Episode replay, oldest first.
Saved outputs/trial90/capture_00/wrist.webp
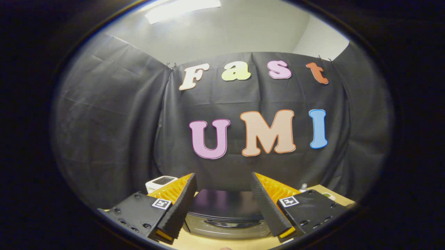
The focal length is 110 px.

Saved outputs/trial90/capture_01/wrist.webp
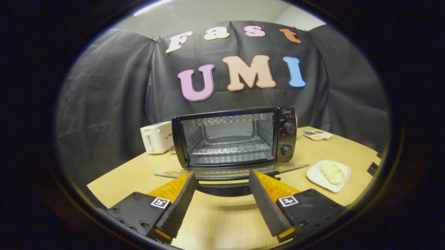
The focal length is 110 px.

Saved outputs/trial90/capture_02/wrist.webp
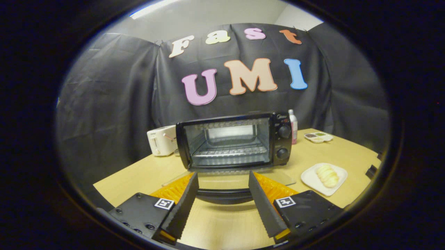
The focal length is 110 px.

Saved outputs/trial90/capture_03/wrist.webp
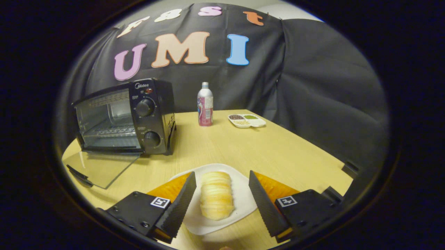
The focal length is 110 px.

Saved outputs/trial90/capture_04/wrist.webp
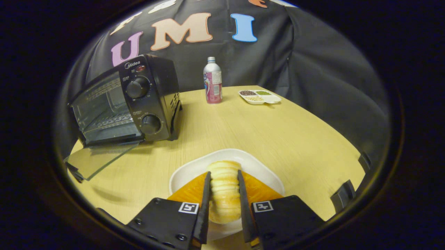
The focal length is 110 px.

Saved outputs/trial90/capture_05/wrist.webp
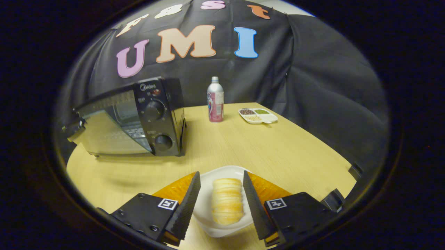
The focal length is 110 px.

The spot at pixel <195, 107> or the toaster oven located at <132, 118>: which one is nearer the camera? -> the toaster oven located at <132, 118>
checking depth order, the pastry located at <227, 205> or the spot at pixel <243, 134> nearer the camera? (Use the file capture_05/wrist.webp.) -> the pastry located at <227, 205>
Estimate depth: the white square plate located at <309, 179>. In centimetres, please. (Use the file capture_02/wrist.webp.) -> around 22.2 centimetres
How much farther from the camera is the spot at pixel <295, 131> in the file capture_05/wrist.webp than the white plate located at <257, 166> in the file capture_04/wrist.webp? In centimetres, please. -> 22.7 centimetres
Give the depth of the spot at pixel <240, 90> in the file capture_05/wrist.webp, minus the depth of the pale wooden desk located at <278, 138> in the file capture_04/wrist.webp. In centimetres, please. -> 47.1 centimetres
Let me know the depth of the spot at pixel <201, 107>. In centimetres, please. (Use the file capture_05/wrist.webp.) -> around 68.0 centimetres
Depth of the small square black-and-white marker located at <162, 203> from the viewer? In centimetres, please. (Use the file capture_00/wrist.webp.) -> around 6.0 centimetres
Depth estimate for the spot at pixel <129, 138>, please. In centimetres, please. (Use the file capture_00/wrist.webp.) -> around 59.2 centimetres
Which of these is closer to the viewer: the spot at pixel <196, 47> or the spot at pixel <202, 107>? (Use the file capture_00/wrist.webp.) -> the spot at pixel <202, 107>
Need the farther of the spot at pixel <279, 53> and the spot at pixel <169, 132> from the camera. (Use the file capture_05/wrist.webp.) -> the spot at pixel <279, 53>
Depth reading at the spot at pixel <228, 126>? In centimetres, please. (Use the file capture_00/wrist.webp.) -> around 74.5 centimetres
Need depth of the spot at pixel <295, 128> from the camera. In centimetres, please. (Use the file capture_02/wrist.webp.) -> around 51.7 centimetres
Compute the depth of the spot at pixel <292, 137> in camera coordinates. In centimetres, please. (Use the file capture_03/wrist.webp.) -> around 39.6 centimetres
